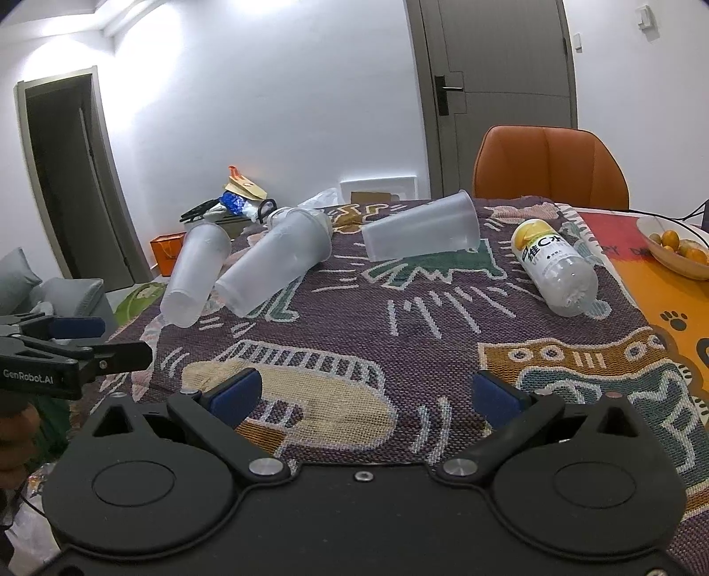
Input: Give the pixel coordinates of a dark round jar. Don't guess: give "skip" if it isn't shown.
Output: skip
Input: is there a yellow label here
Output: Yes
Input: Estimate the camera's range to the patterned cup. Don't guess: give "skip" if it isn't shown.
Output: skip
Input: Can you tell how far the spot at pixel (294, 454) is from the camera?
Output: Roughly 21.6 cm from the viewpoint.
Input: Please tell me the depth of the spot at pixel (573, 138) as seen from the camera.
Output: Looks like 73.3 cm.
